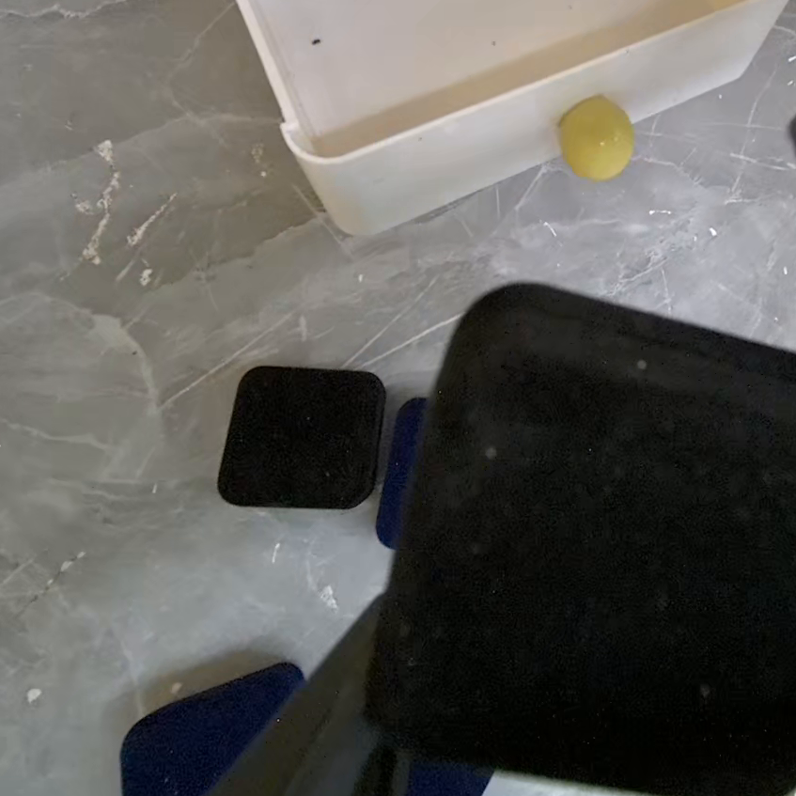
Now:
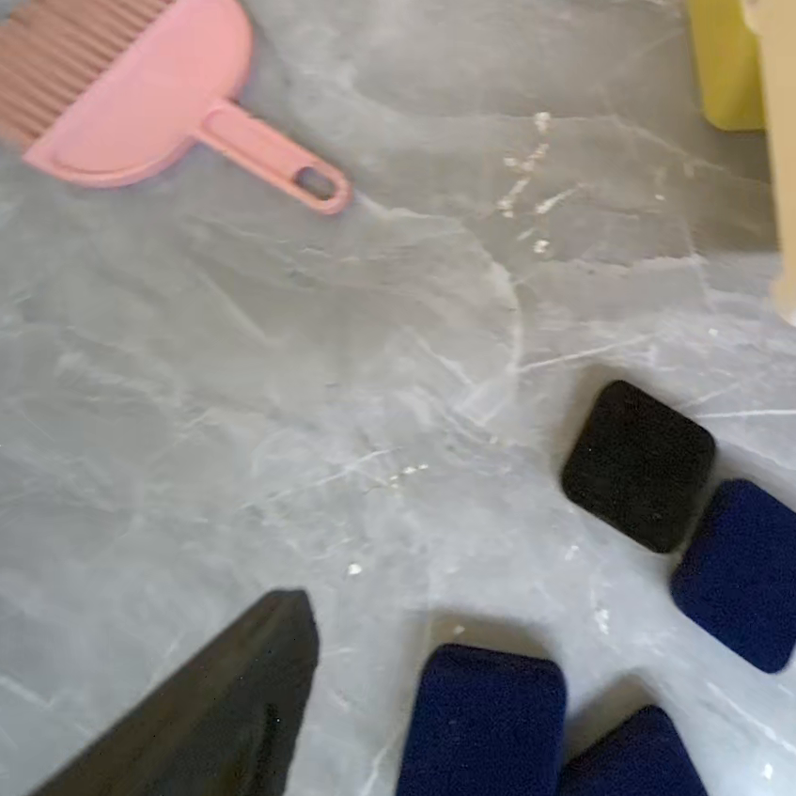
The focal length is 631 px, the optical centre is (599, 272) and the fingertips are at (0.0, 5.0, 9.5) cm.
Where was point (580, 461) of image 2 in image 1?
[231, 466]
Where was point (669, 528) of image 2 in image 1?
[349, 478]
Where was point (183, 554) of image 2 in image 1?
out of view
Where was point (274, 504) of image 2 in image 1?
out of view
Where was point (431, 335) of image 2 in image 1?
[47, 421]
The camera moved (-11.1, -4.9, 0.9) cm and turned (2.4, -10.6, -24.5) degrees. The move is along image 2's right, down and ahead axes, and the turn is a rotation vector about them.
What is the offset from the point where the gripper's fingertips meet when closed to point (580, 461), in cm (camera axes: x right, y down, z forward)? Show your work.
In image 1: (231, 466)
Lens distortion: small
Without the rotation = (231, 466) rotated by (-2.4, 10.6, 24.5) degrees = (322, 342)
Parallax in x = 322 - 580 = -258 px
Pixels from centre = 322 - 599 = -277 px
Depth = (focal length * move right - pixels from centre * move ahead) / parallax = (631 * (-11.1) - (-277) * 0.9) / (-258) = (-7004.1 - (-249.3)) / (-258) = -6754.8 / (-258) = 26.2 cm
Right of the camera ≈ -0.8 cm
Down from the camera ≈ 7.4 cm
From the fingertips = (right, down, depth) - fingertips = (-0.8, 7.4, 26.2) - (0.0, 5.0, 9.5) = (-0.8, 2.4, 16.7) cm
Between the fingers? no
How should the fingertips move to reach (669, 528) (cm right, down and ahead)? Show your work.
In image 1: (349, 478)
Lens distortion: small
Without the rotation = (349, 478) rotated by (-2.4, 10.6, 24.5) degrees = (408, 400)
Parallax in x = 408 - 669 = -261 px
Pixels from centre = 408 - 599 = -191 px
Depth = (focal length * move right - pixels from centre * move ahead) / parallax = (631 * (-11.1) - (-191) * 0.9) / (-261) = (-7004.1 - (-171.9)) / (-261) = -6832.2 / (-261) = 26.2 cm
Right of the camera ≈ 2.9 cm
Down from the camera ≈ 10.0 cm
From the fingertips = (right, down, depth) - fingertips = (2.9, 10.0, 26.2) - (0.0, 5.0, 9.5) = (2.9, 5.0, 16.7) cm
Between the fingers? no
